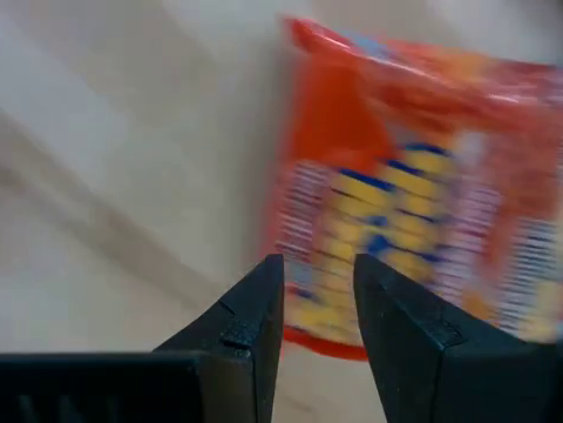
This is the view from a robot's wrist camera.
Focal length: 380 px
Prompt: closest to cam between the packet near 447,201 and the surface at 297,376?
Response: The packet near 447,201.

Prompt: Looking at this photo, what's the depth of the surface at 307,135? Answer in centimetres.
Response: About 13.9 cm.

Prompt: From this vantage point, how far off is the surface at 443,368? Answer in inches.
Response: About 2.4 in.

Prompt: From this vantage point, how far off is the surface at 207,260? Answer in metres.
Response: About 0.175 m.

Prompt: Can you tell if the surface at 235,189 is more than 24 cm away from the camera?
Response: No.

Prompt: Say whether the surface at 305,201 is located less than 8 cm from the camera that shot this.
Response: No.

